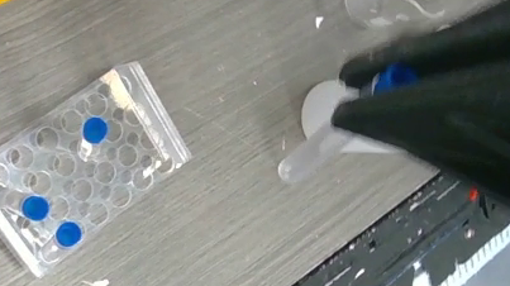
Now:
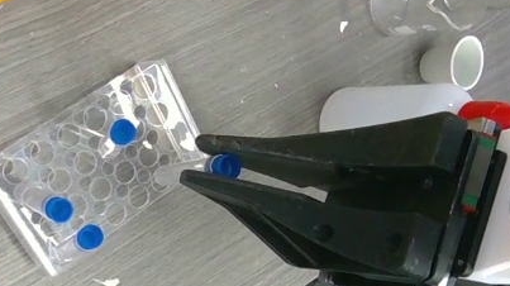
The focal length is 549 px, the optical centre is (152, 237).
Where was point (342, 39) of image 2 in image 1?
[318, 34]
